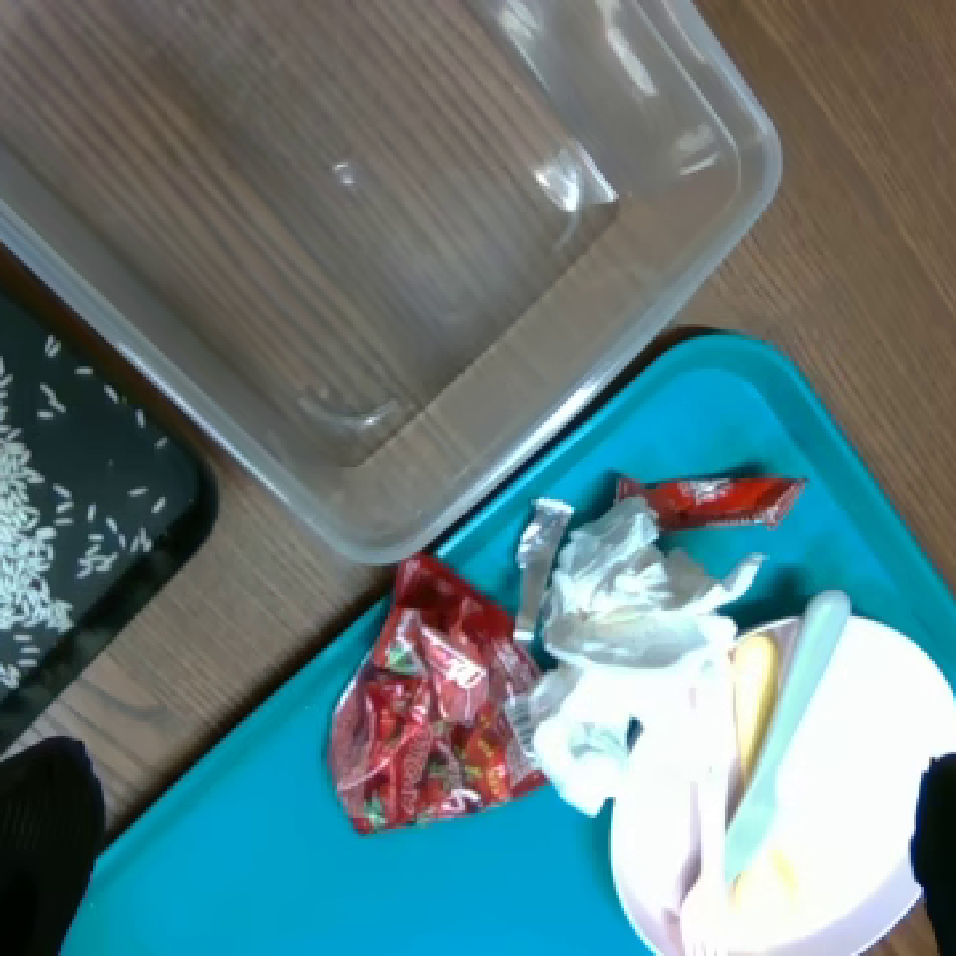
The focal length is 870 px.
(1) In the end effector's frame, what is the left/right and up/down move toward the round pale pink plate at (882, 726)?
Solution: Right by 182 millimeters, down by 219 millimeters
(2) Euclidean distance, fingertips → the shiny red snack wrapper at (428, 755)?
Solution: Around 263 millimeters
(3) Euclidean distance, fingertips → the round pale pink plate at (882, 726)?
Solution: Around 381 millimeters
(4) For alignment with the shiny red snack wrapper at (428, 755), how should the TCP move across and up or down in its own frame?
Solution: Left by 32 millimeters, down by 178 millimeters
